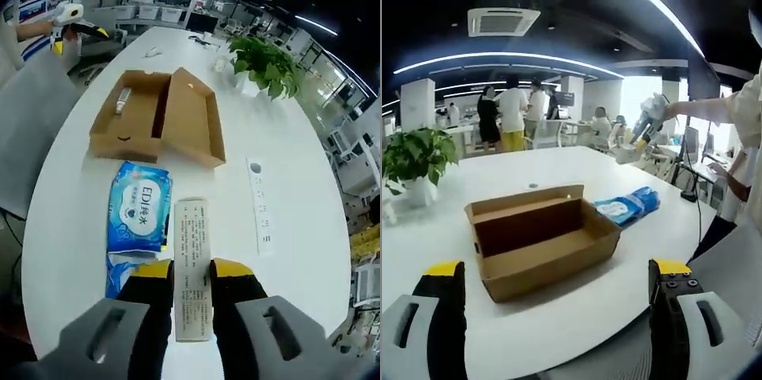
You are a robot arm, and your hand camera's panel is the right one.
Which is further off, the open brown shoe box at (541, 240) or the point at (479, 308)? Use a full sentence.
Of the open brown shoe box at (541, 240) and the point at (479, 308), the one sitting further away is the open brown shoe box at (541, 240).
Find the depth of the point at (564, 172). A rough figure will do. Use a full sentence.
The camera is separated from the point at (564, 172) by 85 centimeters.
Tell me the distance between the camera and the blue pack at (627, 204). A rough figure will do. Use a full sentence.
Along the camera's viewing axis, the blue pack at (627, 204) is 55 centimeters out.
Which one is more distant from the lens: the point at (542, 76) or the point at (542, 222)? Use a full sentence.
Comparing the point at (542, 76) with the point at (542, 222), the object at greater depth is the point at (542, 76).
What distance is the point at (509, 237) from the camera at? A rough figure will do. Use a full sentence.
Measured from the camera, the point at (509, 237) is 37 centimeters away.
